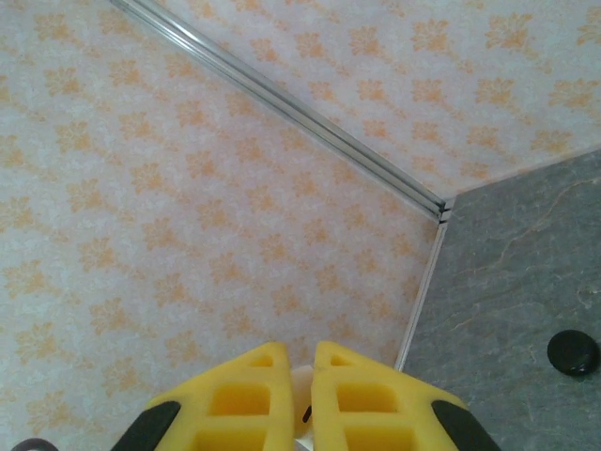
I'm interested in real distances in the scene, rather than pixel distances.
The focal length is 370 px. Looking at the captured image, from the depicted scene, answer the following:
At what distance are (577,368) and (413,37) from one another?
17.50 inches

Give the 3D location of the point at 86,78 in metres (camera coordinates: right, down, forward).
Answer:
(-0.356, -0.236, 0.596)

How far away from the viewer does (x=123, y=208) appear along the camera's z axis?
585 millimetres

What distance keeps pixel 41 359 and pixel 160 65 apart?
50.3 cm

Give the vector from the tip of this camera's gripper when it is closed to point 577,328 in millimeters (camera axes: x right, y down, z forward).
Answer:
(313, 86, 322)

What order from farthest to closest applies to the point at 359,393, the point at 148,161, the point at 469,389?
1. the point at 148,161
2. the point at 469,389
3. the point at 359,393

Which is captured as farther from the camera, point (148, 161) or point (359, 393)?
point (148, 161)

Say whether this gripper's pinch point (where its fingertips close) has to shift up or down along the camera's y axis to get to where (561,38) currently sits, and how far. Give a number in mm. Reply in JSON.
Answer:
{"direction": "up", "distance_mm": 248}

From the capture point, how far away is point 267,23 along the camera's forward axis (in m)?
0.583

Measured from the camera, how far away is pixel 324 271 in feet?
2.313

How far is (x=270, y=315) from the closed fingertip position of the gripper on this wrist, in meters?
0.574

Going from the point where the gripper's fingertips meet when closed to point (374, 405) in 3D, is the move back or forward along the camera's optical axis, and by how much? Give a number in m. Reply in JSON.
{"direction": "back", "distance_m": 0.021}

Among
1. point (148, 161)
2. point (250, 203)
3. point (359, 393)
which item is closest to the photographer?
point (359, 393)

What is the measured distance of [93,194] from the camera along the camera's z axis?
1.874 ft

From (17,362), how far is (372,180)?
0.671 m

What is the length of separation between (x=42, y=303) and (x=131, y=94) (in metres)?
0.357

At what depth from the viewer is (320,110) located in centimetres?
71.9

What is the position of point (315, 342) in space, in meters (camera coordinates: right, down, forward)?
(0.020, 0.220, 0.672)

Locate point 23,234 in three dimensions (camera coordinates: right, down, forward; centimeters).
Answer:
(-40.7, 1.7, 52.6)

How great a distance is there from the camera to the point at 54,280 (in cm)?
53.2

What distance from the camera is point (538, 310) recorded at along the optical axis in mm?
468

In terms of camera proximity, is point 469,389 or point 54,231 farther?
point 54,231

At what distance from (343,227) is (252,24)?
0.398m

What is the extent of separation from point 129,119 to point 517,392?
2.263 feet

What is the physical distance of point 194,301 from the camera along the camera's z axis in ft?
1.980

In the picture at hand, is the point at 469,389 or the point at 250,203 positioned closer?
the point at 469,389

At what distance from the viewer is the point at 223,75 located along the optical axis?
2.254 ft
